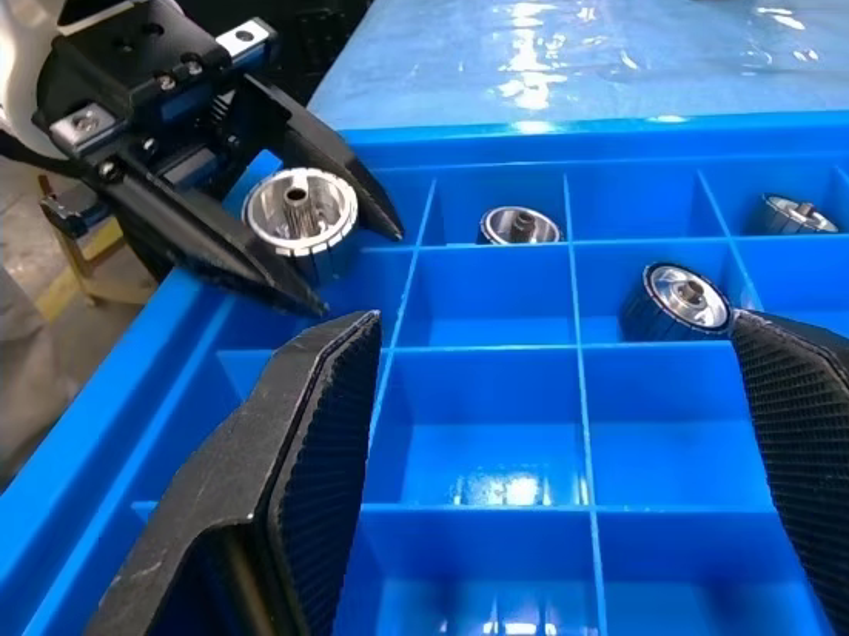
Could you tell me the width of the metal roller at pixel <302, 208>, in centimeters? about 3.7 centimetres
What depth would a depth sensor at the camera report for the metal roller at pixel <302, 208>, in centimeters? about 18.9 centimetres
